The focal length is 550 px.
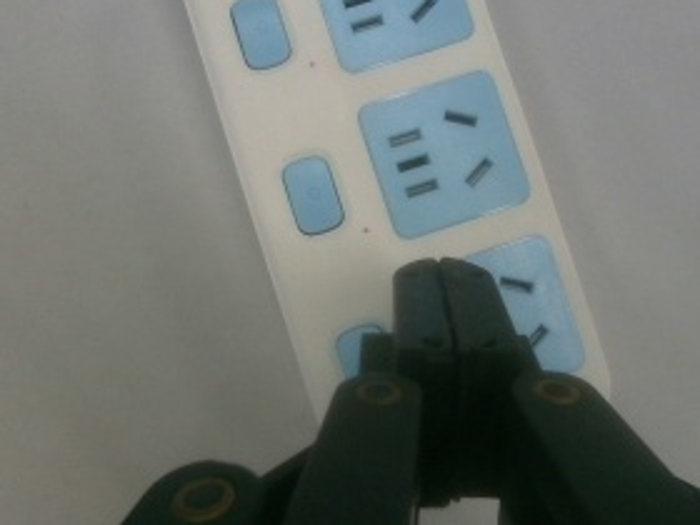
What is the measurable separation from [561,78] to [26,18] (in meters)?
0.158

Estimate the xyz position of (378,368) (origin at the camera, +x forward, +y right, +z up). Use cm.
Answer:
(8.1, 0.4, -1.6)

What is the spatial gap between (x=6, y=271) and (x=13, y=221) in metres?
0.015

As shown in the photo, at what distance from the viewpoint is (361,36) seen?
13.1 cm

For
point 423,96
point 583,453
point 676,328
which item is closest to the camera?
point 583,453

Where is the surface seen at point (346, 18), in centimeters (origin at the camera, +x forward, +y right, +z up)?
(13.2, -0.1, 5.9)

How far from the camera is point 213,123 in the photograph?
0.161 m

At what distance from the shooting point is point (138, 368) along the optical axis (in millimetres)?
160

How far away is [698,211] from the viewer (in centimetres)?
15.5

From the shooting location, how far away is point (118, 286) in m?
0.161

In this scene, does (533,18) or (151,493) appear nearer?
(151,493)

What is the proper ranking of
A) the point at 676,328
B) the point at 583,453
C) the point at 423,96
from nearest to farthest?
the point at 583,453 → the point at 423,96 → the point at 676,328

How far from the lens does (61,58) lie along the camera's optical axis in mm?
164

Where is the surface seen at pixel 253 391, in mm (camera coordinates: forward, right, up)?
(158, -27, -37)

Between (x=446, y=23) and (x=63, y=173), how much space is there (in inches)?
4.53

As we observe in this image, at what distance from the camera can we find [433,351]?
7.7cm

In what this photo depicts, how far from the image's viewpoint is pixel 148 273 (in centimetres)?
16.1

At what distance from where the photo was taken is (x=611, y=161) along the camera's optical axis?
0.157m

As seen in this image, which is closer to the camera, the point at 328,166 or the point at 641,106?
the point at 328,166

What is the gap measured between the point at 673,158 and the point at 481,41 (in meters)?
0.074

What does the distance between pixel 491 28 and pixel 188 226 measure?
3.86 inches

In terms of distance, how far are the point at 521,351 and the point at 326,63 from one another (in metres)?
0.087

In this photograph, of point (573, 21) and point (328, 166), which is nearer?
point (328, 166)
